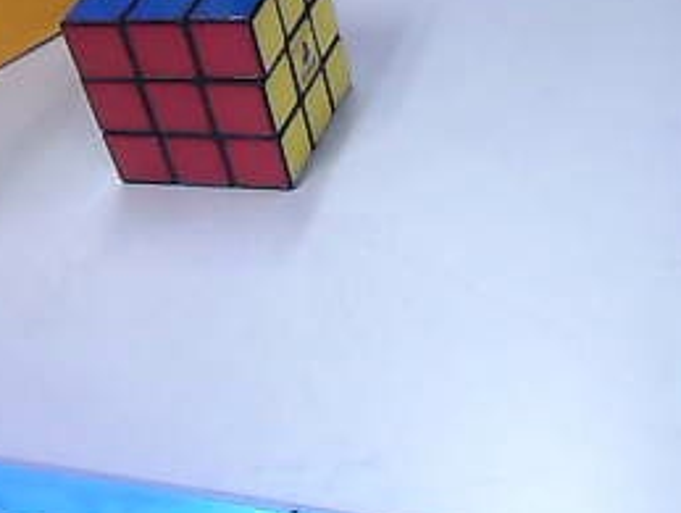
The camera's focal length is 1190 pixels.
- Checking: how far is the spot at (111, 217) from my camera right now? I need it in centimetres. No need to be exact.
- 36 centimetres
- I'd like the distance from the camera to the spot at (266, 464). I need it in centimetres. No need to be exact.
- 28 centimetres
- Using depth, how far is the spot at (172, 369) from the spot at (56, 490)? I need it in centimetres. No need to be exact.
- 4 centimetres
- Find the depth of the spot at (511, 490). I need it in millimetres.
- 258 millimetres
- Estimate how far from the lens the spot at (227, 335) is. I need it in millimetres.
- 313 millimetres
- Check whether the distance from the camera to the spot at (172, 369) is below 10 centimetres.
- no
